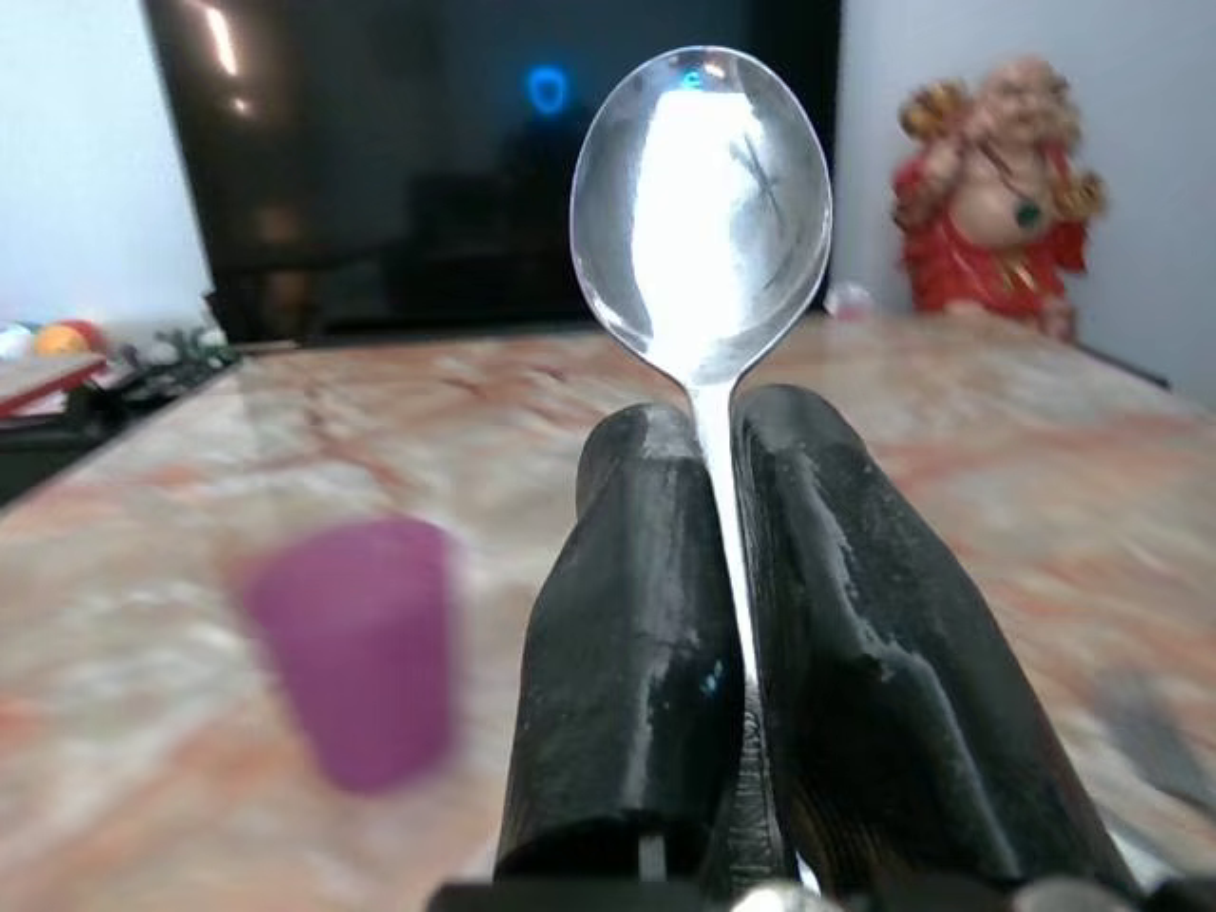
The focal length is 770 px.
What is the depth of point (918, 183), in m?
1.227
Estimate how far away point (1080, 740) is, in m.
0.291
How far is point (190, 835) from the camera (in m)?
0.272
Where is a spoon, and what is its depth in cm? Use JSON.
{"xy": [703, 190], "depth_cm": 11.4}
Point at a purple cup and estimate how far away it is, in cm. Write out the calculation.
Location: (365, 717)
Opposite edges: (285, 692), (447, 618)
Apparent size = sqrt((447 - 285)^2 + (692 - 618)^2) = 178 px
Real size: about 5.8 cm
Depth = focal length * real size / apparent size = 770 * 5.8 / 178 = 25.1 cm
